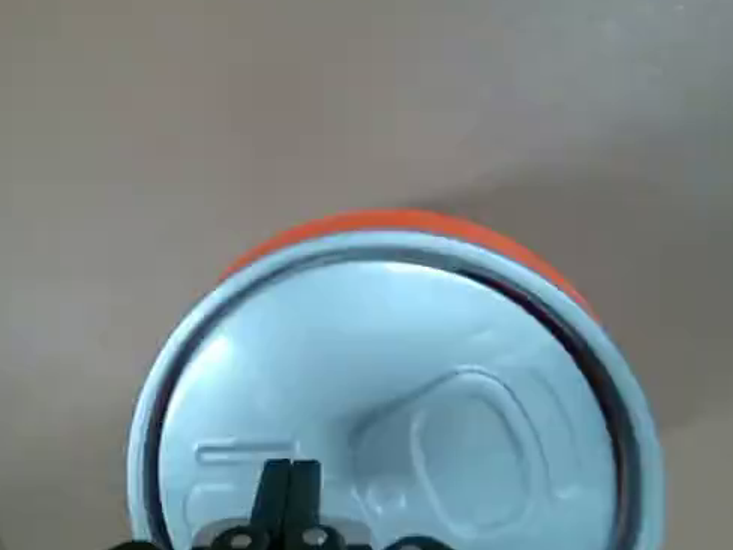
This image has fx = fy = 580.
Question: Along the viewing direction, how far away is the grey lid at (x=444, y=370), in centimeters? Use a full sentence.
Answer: The range from the camera to the grey lid at (x=444, y=370) is 17.1 cm.

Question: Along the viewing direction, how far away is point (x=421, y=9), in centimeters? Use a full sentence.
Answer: The range from the camera to point (x=421, y=9) is 36.2 cm.

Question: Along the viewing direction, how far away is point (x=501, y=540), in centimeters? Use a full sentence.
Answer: The range from the camera to point (x=501, y=540) is 17.2 cm.

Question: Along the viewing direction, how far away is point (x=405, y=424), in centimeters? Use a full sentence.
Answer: The range from the camera to point (x=405, y=424) is 17.1 cm.

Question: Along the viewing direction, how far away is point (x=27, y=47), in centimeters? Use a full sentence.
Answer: The range from the camera to point (x=27, y=47) is 37.8 cm.

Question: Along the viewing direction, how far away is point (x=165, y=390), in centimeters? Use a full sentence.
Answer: The range from the camera to point (x=165, y=390) is 17.1 cm.

